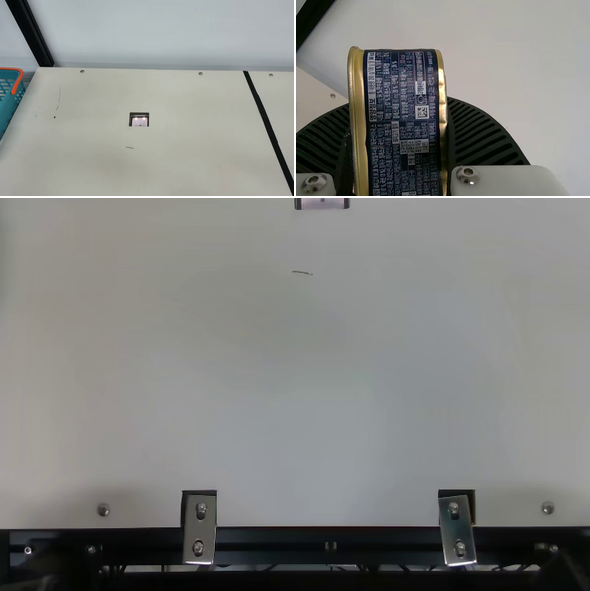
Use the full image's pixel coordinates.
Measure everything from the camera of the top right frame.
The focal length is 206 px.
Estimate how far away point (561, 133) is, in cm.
69.9
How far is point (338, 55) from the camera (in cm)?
53.1
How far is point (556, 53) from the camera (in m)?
0.545
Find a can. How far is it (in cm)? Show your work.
Location: (404, 132)
Edges: (351, 134), (446, 128)
Size in the image = √((446 − 351)² + (134 − 128)²) = 95 px
True size ≈ 4.6 cm
Distance from the camera = focal length × true size / size in the image = 206 × 4.6 / 95 = 10.0 cm
